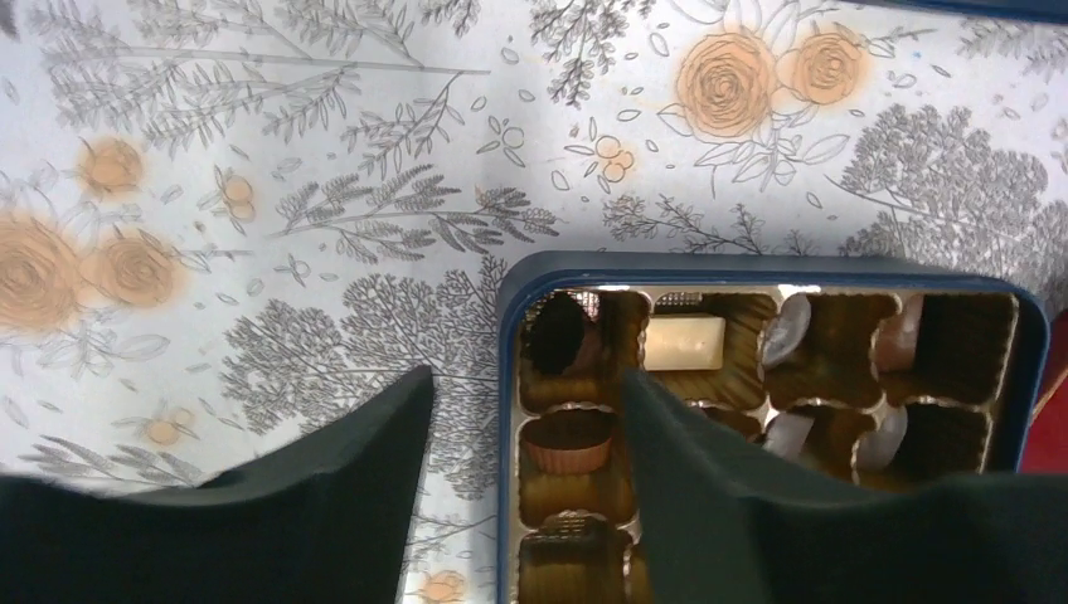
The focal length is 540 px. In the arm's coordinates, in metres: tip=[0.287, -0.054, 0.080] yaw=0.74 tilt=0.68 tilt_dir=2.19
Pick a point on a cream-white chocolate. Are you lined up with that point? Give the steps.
Cream-white chocolate: at (684, 336)
Spot straight below the gripper: (523, 353)
Gap right in the picture ≈ 0.064 m
Gap up in the picture ≈ -0.004 m
Picture right, in the arm's axes = (cos(yaw), sin(yaw)) = (cos(0.74), sin(0.74)) = (0.738, 0.674)
Picture up, in the arm's axes = (-sin(yaw), cos(yaw)) = (-0.674, 0.738)
Move = gap right · picture right + gap up · picture up = 0.064 · (0.738, 0.674) + (-0.004) · (-0.674, 0.738) = (0.050, 0.040) m
New position = tip + move = (0.287, -0.054) + (0.050, 0.040) = (0.337, -0.014) m
Length of the move = √(0.050² + 0.040²) = 0.064 m
Lined up (within 0.02 m)? 0.064 ≥ 0.02, so no
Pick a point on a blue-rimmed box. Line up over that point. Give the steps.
Blue-rimmed box: at (966, 390)
Spot straight below the gripper: (523, 353)
Gap right in the picture ≈ 0.167 m
Gap up in the picture ≈ -0.022 m
Picture right, in the arm's axes = (cos(yaw), sin(yaw)) = (cos(0.74), sin(0.74)) = (0.738, 0.674)
Picture up, in the arm's axes = (-sin(yaw), cos(yaw)) = (-0.674, 0.738)
Move = gap right · picture right + gap up · picture up = 0.167 · (0.738, 0.674) + (-0.022) · (-0.674, 0.738) = (0.138, 0.096) m
New position = tip + move = (0.287, -0.054) + (0.138, 0.096) = (0.425, 0.042) m
Length of the move = √(0.138² + 0.096²) = 0.168 m
Lined up already (within 0.02 m)? 0.168 ≥ 0.02, so no
